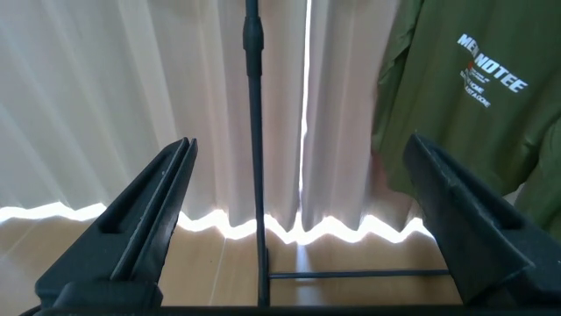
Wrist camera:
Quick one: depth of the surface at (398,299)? ~36.1 inches
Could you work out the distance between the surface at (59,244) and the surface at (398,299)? ~49.1 inches
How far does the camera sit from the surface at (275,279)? ~37.8 inches
